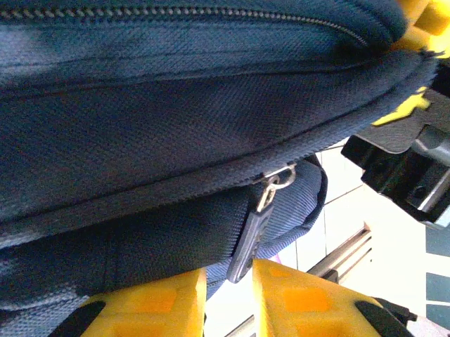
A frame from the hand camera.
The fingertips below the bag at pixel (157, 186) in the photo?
yes

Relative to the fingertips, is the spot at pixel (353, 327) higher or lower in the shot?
lower

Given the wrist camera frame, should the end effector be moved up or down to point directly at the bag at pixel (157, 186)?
up

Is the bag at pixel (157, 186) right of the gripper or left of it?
left

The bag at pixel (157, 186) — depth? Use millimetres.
59

